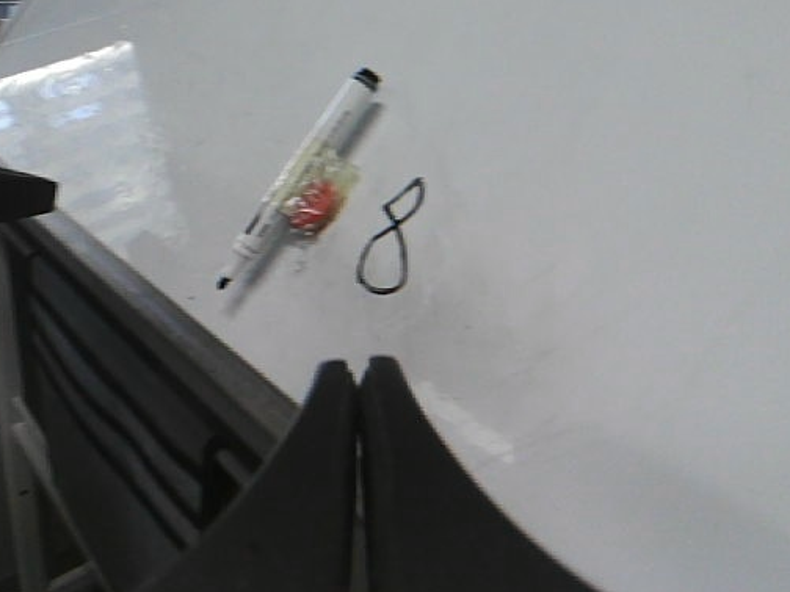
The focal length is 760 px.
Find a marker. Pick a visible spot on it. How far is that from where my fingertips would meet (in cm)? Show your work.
Where the fingertips would meet: pixel (363, 414), depth ≈ 11.7 cm
Marker: pixel (344, 113), depth ≈ 41.6 cm
Forward = object depth - fingertip depth = 41.6 - 11.7 = 29.9 cm
Right of the fingertips ≈ -0.9 cm
Down from the fingertips ≈ -8.2 cm
Total distance = √(forward² + right² + down²) = √(29.9² + (-0.9)² + (-8.2)²) = 31.0 cm
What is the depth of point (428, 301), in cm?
34.3
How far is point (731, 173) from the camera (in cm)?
28.4
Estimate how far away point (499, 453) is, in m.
0.290
